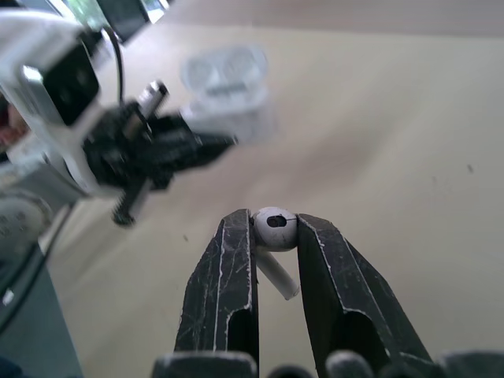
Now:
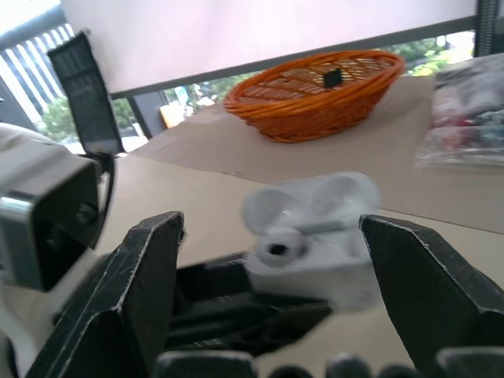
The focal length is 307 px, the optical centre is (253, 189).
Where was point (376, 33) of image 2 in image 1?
out of view
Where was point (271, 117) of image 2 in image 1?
out of view
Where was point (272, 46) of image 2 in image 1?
out of view
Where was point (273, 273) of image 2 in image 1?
moved
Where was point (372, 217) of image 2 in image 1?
on the gripper
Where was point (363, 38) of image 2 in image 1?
out of view
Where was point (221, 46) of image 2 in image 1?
out of view
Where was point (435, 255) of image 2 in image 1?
on the gripper
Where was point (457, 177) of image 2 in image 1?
out of view
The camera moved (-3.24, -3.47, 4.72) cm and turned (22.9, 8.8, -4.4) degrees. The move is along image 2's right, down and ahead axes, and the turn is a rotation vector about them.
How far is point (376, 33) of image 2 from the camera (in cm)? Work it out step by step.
In image 1: out of view, so can't triangulate
Depth by eye ≈ 68.3 cm
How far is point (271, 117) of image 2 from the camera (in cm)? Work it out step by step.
In image 1: out of view, so can't triangulate
Depth by eye ≈ 39.8 cm
